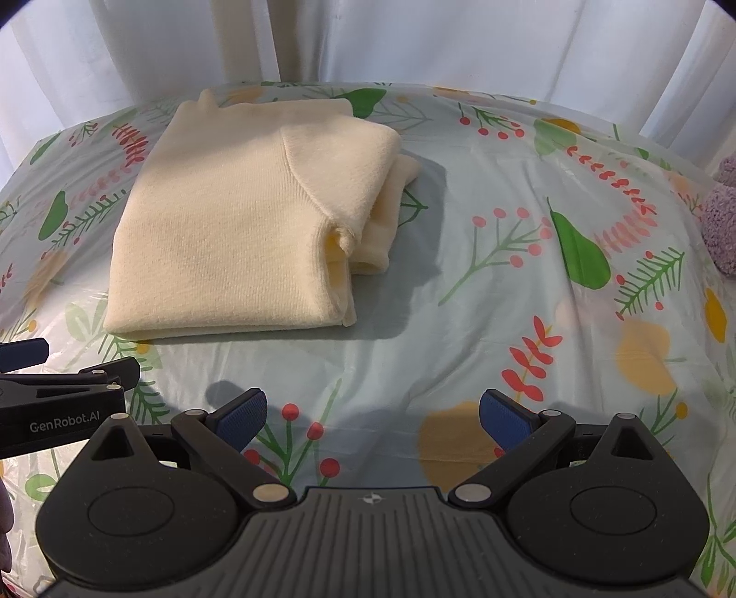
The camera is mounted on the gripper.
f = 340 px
farther one between the spot at (351, 311) and the spot at (528, 42) ... The spot at (528, 42).
true distance the spot at (344, 361) to the spot at (351, 311) ... 33mm.
the spot at (496, 171) camera range ... 306mm.
estimated depth of the spot at (416, 422) ... 205mm.
the spot at (268, 427) observed depth ... 202mm.
camera depth of the spot at (396, 45) ... 368mm.
